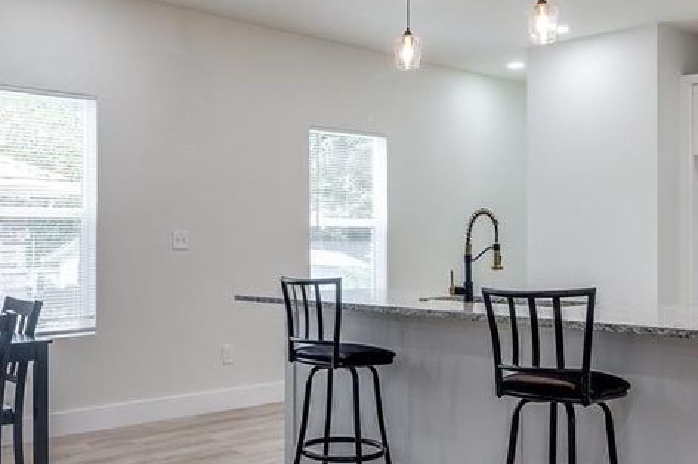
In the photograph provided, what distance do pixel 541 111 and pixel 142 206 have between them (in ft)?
10.8

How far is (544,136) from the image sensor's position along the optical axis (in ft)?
22.5

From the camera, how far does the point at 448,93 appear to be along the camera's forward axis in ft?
25.2

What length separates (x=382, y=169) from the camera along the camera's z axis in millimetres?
7115

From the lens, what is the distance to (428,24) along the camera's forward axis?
6184 millimetres

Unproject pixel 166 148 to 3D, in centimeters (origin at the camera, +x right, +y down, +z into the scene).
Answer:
(-122, -56, 557)

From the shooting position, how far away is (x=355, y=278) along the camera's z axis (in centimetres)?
691

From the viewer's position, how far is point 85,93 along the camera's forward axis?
5158 millimetres

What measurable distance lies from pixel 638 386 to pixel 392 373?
1.16 meters

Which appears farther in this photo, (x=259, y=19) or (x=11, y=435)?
(x=259, y=19)

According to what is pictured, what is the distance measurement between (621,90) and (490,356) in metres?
3.67

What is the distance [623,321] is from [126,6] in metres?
3.88

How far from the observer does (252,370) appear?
19.9 ft

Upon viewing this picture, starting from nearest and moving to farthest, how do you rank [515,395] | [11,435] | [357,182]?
1. [515,395]
2. [11,435]
3. [357,182]

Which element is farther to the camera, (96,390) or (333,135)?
(333,135)

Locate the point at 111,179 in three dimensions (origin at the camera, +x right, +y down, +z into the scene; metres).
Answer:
(-1.50, -0.33, 5.27)

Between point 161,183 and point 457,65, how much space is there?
324cm

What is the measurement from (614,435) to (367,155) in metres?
4.32

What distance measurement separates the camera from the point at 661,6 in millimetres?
5829

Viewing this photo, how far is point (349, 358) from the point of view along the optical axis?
3.52 meters

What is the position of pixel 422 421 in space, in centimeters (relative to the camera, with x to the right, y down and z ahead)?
(31, 83, 369)

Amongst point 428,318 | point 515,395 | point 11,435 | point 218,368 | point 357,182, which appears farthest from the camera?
point 357,182

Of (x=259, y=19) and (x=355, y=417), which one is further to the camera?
(x=259, y=19)
